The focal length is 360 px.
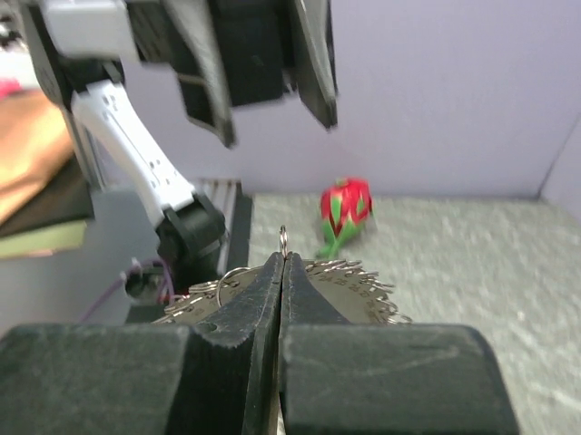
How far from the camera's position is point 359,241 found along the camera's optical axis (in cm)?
68.0

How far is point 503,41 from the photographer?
0.654 meters

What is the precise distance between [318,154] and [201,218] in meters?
0.368

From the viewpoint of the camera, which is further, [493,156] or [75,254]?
[493,156]

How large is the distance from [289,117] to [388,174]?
26.7cm

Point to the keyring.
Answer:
(353, 272)

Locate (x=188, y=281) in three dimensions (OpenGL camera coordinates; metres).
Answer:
(-0.161, -0.098, -0.528)

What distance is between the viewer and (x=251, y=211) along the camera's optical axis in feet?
2.425

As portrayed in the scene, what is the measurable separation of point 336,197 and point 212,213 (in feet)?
0.788

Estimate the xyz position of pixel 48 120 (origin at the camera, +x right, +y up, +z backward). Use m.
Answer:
(-0.563, 0.217, -0.800)

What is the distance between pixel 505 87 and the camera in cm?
70.8

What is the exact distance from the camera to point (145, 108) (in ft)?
2.278

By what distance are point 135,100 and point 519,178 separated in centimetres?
86.8

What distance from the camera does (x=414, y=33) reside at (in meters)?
0.637

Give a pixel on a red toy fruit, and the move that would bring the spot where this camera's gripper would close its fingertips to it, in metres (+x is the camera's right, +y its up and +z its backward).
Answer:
[346,206], offset (0.092, 0.035, -0.487)

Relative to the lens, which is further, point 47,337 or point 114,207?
point 114,207

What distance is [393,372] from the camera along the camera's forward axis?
3.1cm

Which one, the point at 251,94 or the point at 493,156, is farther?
the point at 493,156

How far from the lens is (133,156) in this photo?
1.512 ft
